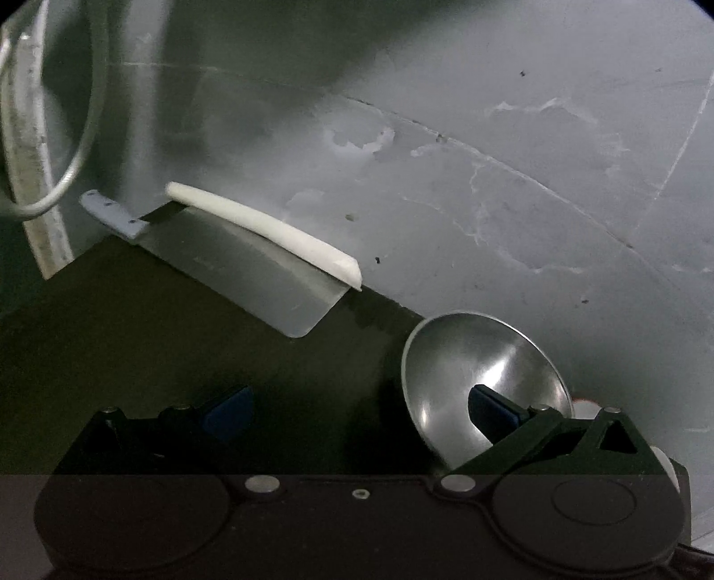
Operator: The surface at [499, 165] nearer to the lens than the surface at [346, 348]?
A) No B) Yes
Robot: B
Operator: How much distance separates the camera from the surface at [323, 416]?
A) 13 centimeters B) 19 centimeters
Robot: B
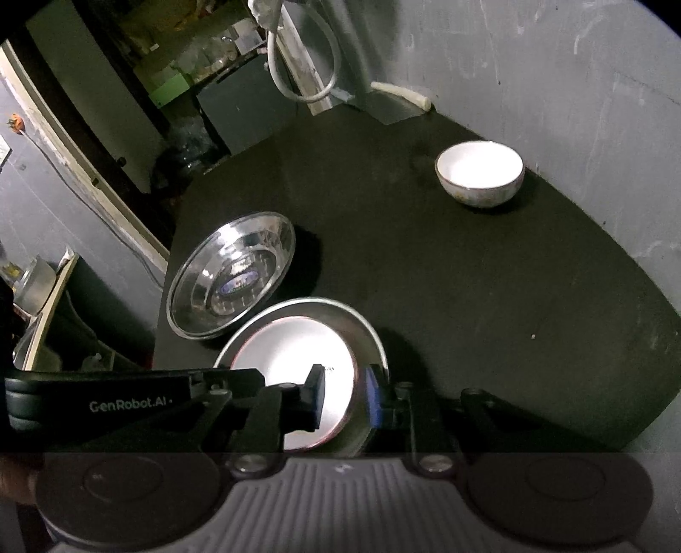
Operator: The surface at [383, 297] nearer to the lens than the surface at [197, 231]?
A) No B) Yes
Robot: B
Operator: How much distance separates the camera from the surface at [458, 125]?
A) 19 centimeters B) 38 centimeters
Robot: B
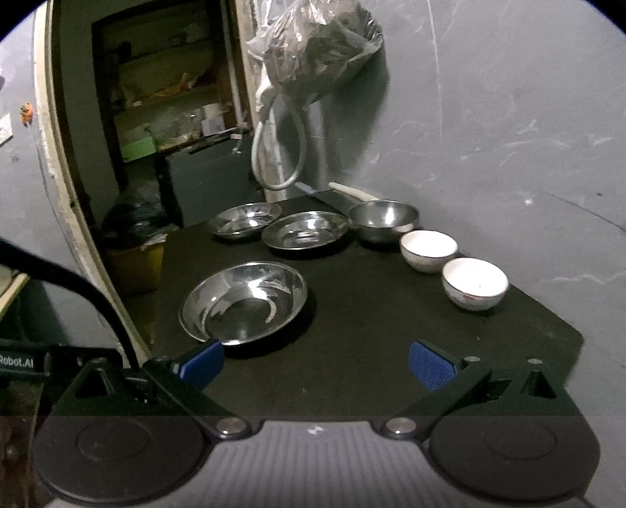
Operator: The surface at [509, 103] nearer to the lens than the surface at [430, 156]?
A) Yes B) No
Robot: A
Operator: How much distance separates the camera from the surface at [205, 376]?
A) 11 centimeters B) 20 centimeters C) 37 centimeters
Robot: A
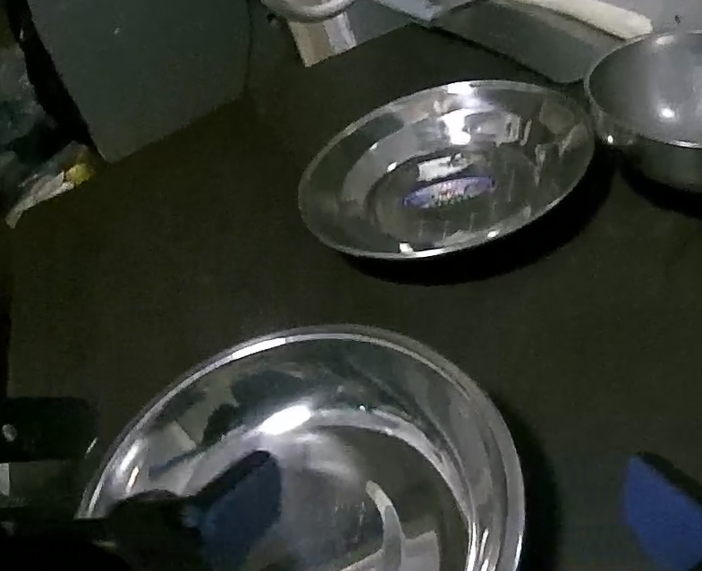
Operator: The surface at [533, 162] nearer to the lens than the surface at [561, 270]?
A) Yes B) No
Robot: B
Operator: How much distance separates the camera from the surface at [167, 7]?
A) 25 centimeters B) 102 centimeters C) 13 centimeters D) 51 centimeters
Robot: B
